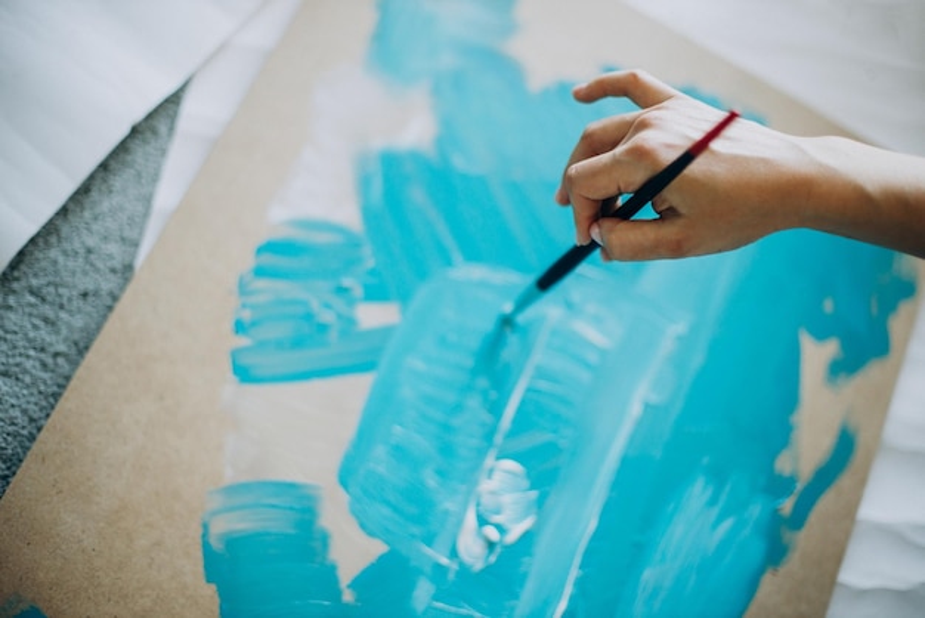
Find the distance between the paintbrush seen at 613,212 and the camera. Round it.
About 0.38 m
